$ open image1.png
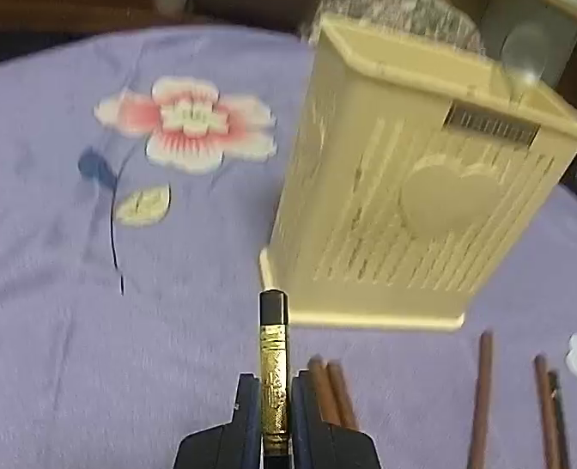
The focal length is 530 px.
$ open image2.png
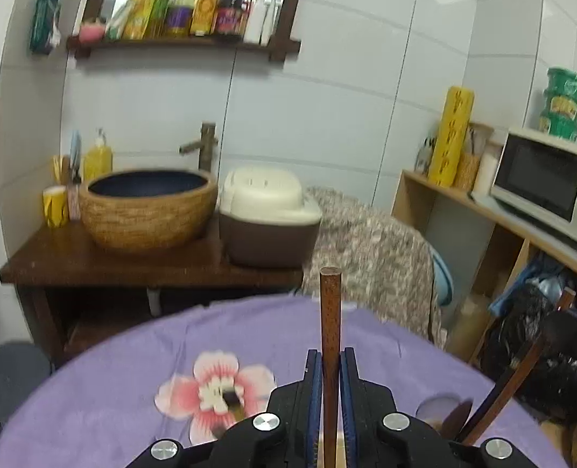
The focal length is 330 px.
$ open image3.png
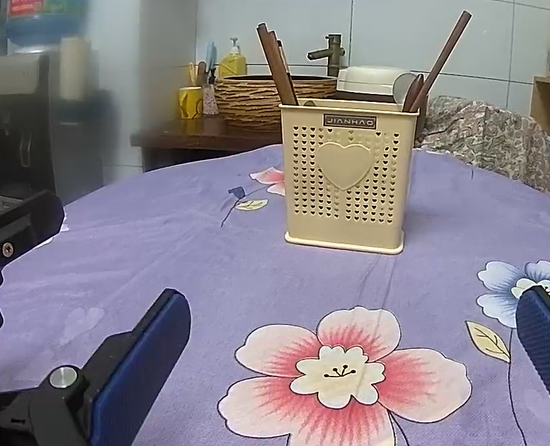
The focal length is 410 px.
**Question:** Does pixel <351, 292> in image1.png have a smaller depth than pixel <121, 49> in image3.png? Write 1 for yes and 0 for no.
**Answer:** 1

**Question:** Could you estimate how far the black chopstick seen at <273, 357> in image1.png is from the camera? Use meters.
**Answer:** About 0.123 m

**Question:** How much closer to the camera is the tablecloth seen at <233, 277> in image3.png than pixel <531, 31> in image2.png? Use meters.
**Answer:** 0.357 m

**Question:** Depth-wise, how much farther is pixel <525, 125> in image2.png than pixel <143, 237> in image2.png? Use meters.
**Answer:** About 0.155 m

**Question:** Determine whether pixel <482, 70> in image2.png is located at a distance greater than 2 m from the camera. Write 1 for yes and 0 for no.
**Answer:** 0

